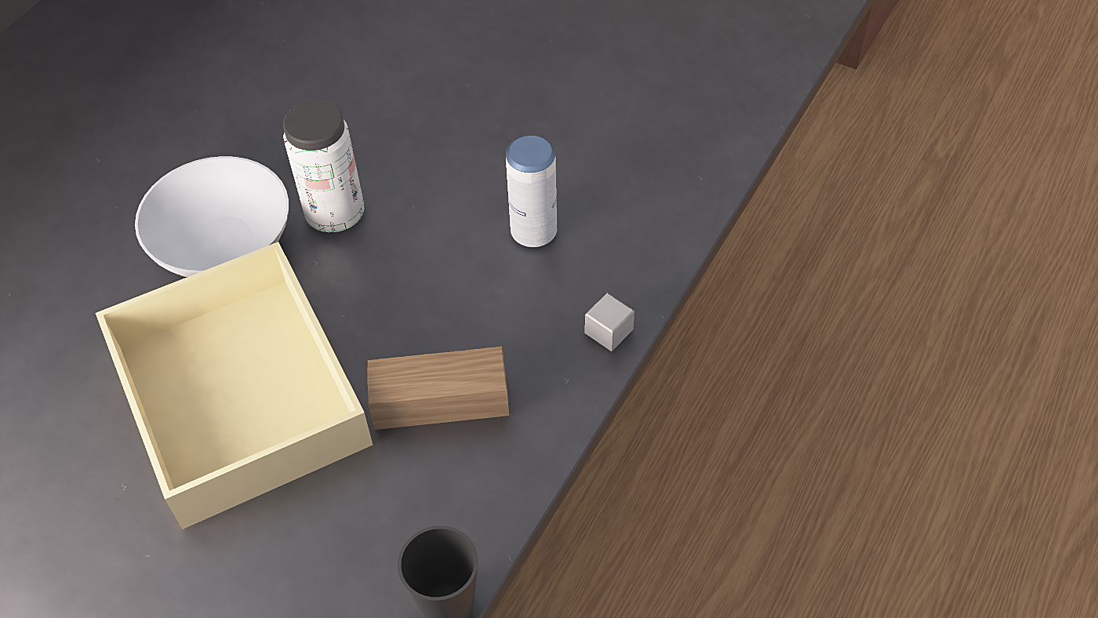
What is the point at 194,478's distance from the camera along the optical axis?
123.8 cm

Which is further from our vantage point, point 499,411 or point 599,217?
point 599,217

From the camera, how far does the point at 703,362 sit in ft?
6.69

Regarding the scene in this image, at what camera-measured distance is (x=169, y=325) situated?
4.409 ft

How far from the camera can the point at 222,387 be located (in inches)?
51.23

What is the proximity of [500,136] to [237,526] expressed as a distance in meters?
0.57

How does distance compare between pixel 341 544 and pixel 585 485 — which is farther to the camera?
pixel 585 485

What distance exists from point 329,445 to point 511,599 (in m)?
0.67

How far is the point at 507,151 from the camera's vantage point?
1317mm

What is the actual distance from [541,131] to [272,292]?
0.38 meters

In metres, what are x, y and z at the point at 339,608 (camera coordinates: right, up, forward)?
(-0.195, -0.280, 1.159)

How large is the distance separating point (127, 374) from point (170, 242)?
19.9 cm

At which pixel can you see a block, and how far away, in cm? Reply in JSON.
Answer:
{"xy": [437, 387], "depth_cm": 123.9}

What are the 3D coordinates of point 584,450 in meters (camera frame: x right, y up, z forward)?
(0.036, -0.143, 1.254)

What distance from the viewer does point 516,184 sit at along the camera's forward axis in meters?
1.32

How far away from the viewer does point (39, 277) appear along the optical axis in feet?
4.58

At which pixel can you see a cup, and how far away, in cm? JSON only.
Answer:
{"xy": [440, 572], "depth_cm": 115.2}

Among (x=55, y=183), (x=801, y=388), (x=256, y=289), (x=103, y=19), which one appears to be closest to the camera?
(x=256, y=289)

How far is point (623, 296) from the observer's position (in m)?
1.37
